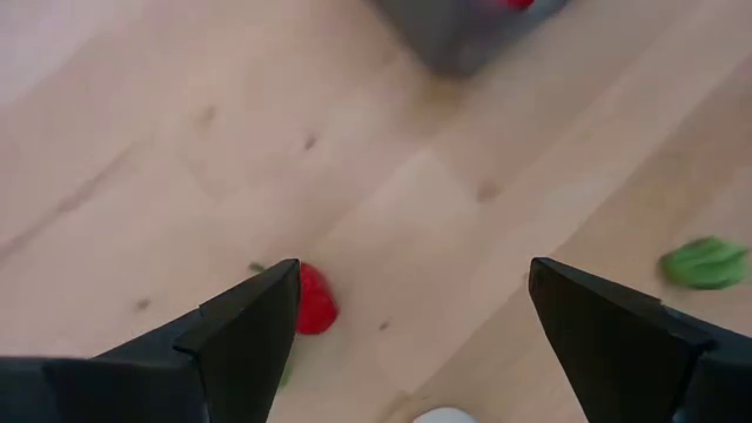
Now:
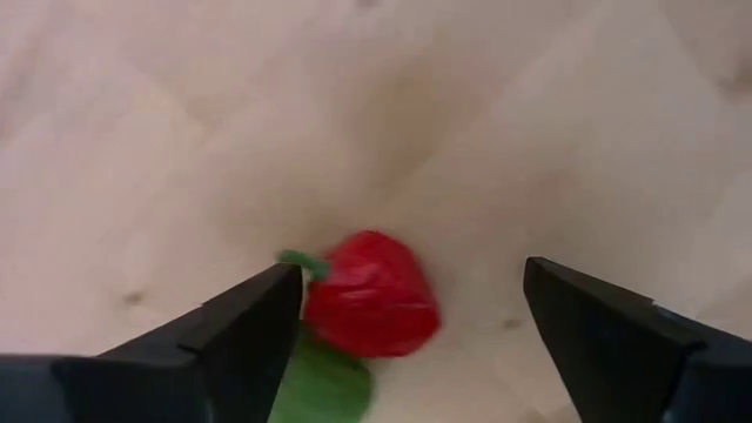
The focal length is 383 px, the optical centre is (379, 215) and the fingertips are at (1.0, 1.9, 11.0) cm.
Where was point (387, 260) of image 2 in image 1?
[311, 276]
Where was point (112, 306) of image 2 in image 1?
[126, 310]
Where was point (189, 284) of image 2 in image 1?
[183, 294]
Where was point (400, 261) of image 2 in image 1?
[317, 279]
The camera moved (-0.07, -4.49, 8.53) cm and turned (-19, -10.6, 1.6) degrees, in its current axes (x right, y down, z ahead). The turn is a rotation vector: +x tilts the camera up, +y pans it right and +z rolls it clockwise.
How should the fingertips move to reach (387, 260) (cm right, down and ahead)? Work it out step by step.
Same point in image 1: (311, 276)
Lens distortion: small
Corrected for the turn = (311, 276) rotated by (19, 10.6, -1.6) degrees = (383, 148)
Parallax in y = 148 − 260 = -112 px
Pixels from centre = 148 − 215 = -67 px
Depth = (focal length × move down − pixels from centre × move ahead) / parallax = (383 × (-4.49) − (-67) × 8.53) / (-112) = (-1719.67 − (-571.51)) / (-112) = -1148.16 / (-112) = 10.3 cm
Right of the camera = (x − centre x) × depth / focal length = (387 − 379) × 10.3 / 383 = 0.2 cm
Down from the camera = (y − centre y) × depth / focal length = (260 − 215) × 10.3 / 383 = 1.2 cm
Offset = (right, down, depth) − fingertips = (0.2, 1.2, 10.3) − (1.0, 1.9, 11.0) = (-0.8, -0.7, -0.7) cm
If I closed now, would that point be between the fingertips? yes
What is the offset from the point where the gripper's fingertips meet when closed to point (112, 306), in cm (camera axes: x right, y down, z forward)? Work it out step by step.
Same point in image 1: (126, 310)
Lens distortion: small
Corrected for the turn = (126, 310) rotated by (19, 10.6, -1.6) degrees = (224, 183)
Parallax in y = 183 − 306 = -123 px
Pixels from centre = 183 − 215 = -32 px
Depth = (focal length × move down − pixels from centre × move ahead) / parallax = (383 × (-4.49) − (-32) × 8.53) / (-123) = (-1719.67 − (-272.96)) / (-123) = -1446.71 / (-123) = 11.8 cm
Right of the camera ≈ -8.4 cm
Down from the camera ≈ 2.8 cm
Offset = (right, down, depth) − fingertips = (-8.4, 2.8, 11.8) − (1.0, 1.9, 11.0) = (-9.4, 0.9, 0.8) cm
If I closed now, would that point be between the fingertips? no
